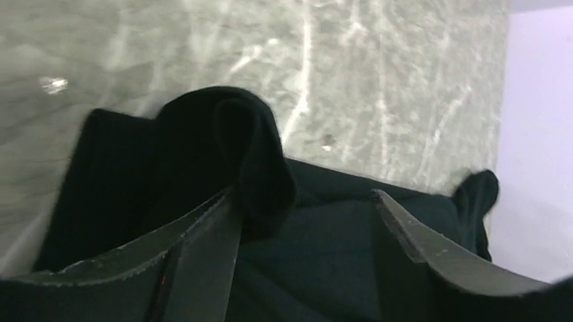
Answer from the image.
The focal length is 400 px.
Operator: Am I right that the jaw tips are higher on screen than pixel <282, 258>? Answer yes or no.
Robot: yes
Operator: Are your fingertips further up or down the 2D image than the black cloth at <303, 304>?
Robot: up
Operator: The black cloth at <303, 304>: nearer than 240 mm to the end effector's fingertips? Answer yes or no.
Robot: yes
